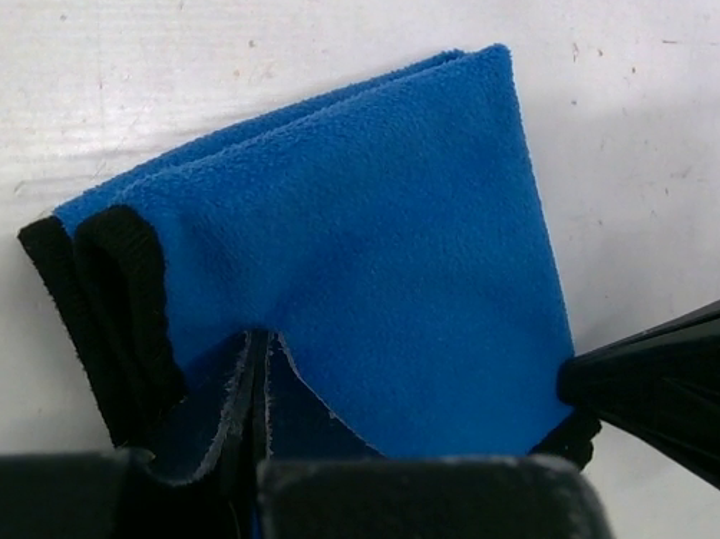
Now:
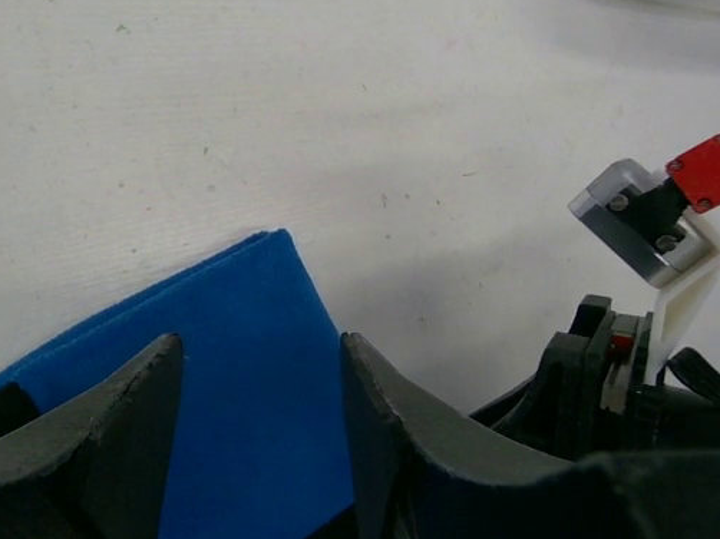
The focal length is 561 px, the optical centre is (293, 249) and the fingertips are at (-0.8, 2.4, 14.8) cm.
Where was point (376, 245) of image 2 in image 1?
[560, 111]
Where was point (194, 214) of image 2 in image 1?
[340, 9]
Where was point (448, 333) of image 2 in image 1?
[626, 246]
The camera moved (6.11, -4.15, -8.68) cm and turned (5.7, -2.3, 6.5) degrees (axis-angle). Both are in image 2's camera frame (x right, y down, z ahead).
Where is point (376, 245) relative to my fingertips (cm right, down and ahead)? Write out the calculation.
In image 1: (560, 111)
Lens distortion: small
Corrected for the turn = (560, 111) rotated by (-5.7, 2.3, -6.5) degrees = (568, 136)
Shift in x = 568 - 376 = 192 px
Pixels from centre = 568 - 293 = 275 px
Depth = (focal length * move right - pixels from centre * move ahead) / shift = (561 * 6.11 - 275 * (-8.68)) / 192 = (3427.71 - (-2387)) / 192 = 5814.71 / 192 = 30.3 cm
Right of the camera = (x - centre x) * depth / focal length = (376 - 293) * 30.3 / 561 = 4.5 cm
Down from the camera = (y - centre y) * depth / focal length = (245 - 249) * 30.3 / 561 = -0.2 cm
From the fingertips = (right, down, depth) - fingertips = (4.5, -0.2, 30.3) - (-0.8, 2.4, 14.8) = (5.3, -2.6, 15.5) cm
Would closing now pinch that exact spot? no
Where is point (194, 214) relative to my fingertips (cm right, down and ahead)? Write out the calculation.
In image 1: (340, 9)
Lens distortion: small
Corrected for the turn = (340, 9) rotated by (-5.7, 2.3, -6.5) degrees = (337, 67)
Shift in y = 67 - 214 = -147 px
Pixels from centre = 67 - 249 = -182 px
Depth = (focal length * move down - pixels from centre * move ahead) / shift = (561 * (-4.15) - (-182) * (-8.68)) / (-147) = (-2328.15 - 1579.76) / (-147) = -3907.91 / (-147) = 26.6 cm
Right of the camera = (x - centre x) * depth / focal length = (194 - 293) * 26.6 / 561 = -4.7 cm
Down from the camera = (y - centre y) * depth / focal length = (214 - 249) * 26.6 / 561 = -1.7 cm
From the fingertips = (right, down, depth) - fingertips = (-4.7, -1.7, 26.6) - (-0.8, 2.4, 14.8) = (-3.9, -4.1, 11.8) cm
Would closing now pinch that exact spot? no
